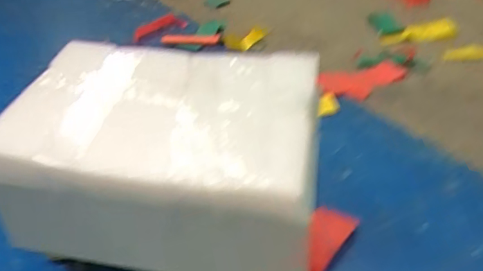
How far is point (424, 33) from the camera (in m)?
0.975
